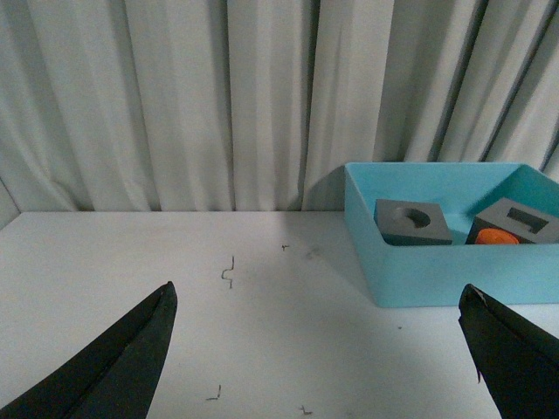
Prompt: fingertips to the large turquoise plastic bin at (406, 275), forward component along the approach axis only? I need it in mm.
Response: 238 mm

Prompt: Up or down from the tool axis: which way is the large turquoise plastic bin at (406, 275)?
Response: down

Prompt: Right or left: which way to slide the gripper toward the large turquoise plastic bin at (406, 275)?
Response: right

